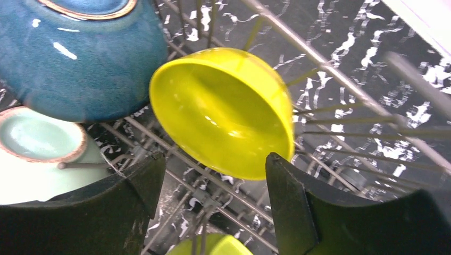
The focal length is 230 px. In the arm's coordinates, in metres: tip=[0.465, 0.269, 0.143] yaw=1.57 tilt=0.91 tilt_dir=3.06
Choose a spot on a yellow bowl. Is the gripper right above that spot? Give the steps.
Yellow bowl: at (221, 99)
Going straight down, the gripper lands at: (209, 151)
Error right in the picture ≈ 0.010 m
Error up in the picture ≈ 0.046 m
Picture right, in the arm's axes = (cos(yaw), sin(yaw)) = (cos(1.57), sin(1.57)) = (0.001, 1.000)
Picture up, in the arm's axes = (-sin(yaw), cos(yaw)) = (-1.000, 0.001)
Move = error right * picture right + error up * picture up = 0.010 * (0.001, 1.000) + 0.046 * (-1.000, 0.001) = (-0.046, 0.010) m
New position = tip + move = (0.465, 0.269) + (-0.046, 0.010) = (0.419, 0.279) m
Length of the move = sqrt((-0.046)^2 + 0.010^2) = 0.047 m
Lined up (within 0.02 m)? 0.047 >= 0.02, so no
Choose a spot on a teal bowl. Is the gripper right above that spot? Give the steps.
Teal bowl: at (83, 48)
Going straight down, the gripper lands at: (209, 151)
Error right in the picture ≈ -0.076 m
Error up in the picture ≈ 0.065 m
Picture right, in the arm's axes = (cos(yaw), sin(yaw)) = (cos(1.57), sin(1.57)) = (0.001, 1.000)
Picture up, in the arm's axes = (-sin(yaw), cos(yaw)) = (-1.000, 0.001)
Move = error right * picture right + error up * picture up = -0.076 * (0.001, 1.000) + 0.065 * (-1.000, 0.001) = (-0.065, -0.076) m
New position = tip + move = (0.465, 0.269) + (-0.065, -0.076) = (0.400, 0.193) m
Length of the move = sqrt((-0.065)^2 + (-0.076)^2) = 0.100 m
Lined up (within 0.02 m)? 0.100 >= 0.02, so no
